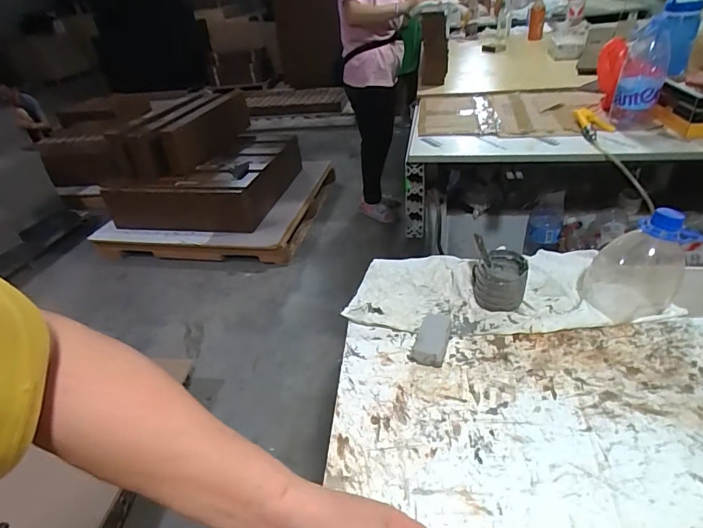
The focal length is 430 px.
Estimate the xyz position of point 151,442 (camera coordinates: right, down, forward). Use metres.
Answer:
(-0.128, 0.114, 0.273)

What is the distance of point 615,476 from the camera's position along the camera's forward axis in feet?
1.288

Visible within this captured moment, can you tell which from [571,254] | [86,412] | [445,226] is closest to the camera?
[86,412]

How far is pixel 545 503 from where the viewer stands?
1.234 feet

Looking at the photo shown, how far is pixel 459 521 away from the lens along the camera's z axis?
0.369m

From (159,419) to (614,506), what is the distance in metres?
0.380

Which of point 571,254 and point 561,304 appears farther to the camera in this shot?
point 571,254

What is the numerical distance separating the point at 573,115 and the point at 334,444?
125.5 cm

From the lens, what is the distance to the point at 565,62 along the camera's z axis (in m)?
1.751

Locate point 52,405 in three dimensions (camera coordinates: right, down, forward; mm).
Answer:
(-192, 91, 273)

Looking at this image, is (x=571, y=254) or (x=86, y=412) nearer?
(x=86, y=412)

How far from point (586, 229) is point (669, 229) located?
1.090 m

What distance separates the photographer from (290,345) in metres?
2.037

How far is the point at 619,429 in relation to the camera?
1.412ft

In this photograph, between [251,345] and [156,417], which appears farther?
[251,345]

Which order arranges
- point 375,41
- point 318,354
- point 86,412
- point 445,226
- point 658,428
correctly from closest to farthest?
point 86,412
point 658,428
point 445,226
point 318,354
point 375,41

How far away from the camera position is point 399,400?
477 mm

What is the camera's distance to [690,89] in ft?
3.793

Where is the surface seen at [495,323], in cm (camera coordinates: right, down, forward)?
(18.5, 7.6, 55.8)

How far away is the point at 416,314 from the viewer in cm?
58.4

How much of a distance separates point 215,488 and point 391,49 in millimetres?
2340

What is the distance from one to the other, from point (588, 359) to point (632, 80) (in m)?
0.960

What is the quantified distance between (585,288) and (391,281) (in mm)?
267
